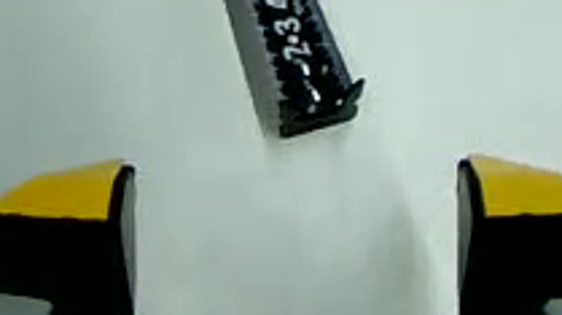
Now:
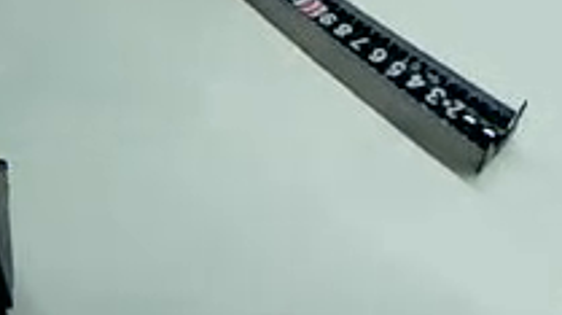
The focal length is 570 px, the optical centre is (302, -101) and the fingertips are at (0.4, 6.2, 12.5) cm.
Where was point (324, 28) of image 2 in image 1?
out of view
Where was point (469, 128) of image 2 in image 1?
[294, 80]
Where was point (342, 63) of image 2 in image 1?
out of view
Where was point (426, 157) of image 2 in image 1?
[245, 88]
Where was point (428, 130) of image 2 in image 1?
[257, 60]
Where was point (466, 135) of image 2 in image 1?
[280, 82]
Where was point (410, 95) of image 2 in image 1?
[258, 13]
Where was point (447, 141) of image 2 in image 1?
[267, 83]
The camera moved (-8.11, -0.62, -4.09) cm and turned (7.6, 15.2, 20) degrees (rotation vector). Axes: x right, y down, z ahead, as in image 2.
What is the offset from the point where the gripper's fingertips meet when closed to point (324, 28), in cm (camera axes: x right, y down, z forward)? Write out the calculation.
Same point in image 1: out of view, so can't triangulate
Depth: about 23.4 cm
Right of the camera = (x - centre x) * depth / focal length = (324 - 302) * 23.4 / 570 = 0.9 cm
Down from the camera = (y - centre y) * depth / focal length = (28 - (-101)) * 23.4 / 570 = 5.3 cm
From the fingertips = (right, down, depth) - fingertips = (0.9, 5.3, 23.4) - (0.4, 6.2, 12.5) = (0.5, -0.9, 10.9) cm
Between the fingers? no
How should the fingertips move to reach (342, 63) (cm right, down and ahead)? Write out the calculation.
Same point in image 1: out of view, so can't triangulate
Depth: about 22.2 cm
Right of the camera: about 1.6 cm
Down from the camera: about 6.6 cm
From the fingertips = (right, down, depth) - fingertips = (1.6, 6.6, 22.2) - (0.4, 6.2, 12.5) = (1.2, 0.4, 9.7) cm
Between the fingers? no
